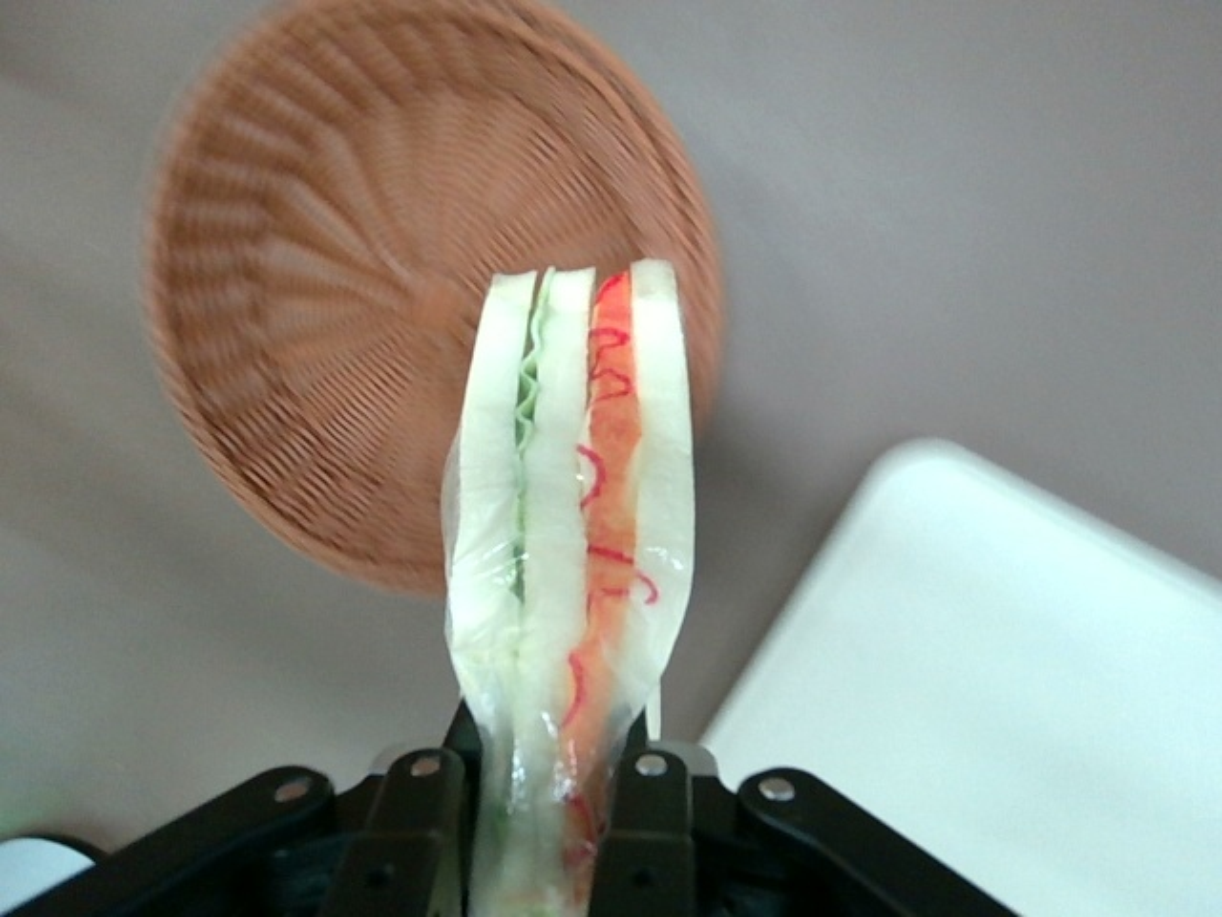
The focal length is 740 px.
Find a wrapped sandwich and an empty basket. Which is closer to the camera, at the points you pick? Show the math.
Wrapped sandwich: at (568, 556), depth ≈ 15.1 cm
Empty basket: at (325, 287), depth ≈ 40.4 cm
Depths: 15.1 < 40.4
Answer: wrapped sandwich
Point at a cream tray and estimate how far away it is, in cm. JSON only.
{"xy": [1032, 688], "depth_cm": 40.9}
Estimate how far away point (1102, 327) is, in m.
0.364
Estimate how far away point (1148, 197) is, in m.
0.348
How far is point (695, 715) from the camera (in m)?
0.447
